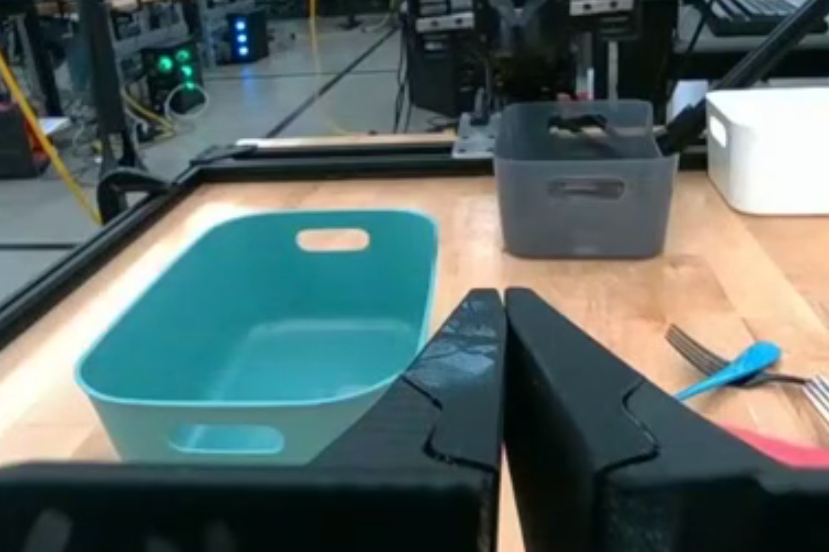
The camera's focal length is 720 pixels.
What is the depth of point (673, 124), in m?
0.74
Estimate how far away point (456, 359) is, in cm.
8.0
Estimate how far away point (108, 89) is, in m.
3.73
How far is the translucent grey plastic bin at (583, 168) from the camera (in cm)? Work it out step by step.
Real span ≈ 12.9 cm
Opposite edges: (498, 180), (673, 180)
Span in the image = 673 - 498 = 175 px
Distance = focal length * real span / span in the image = 720 * 12.9 / 175 = 53.1 cm
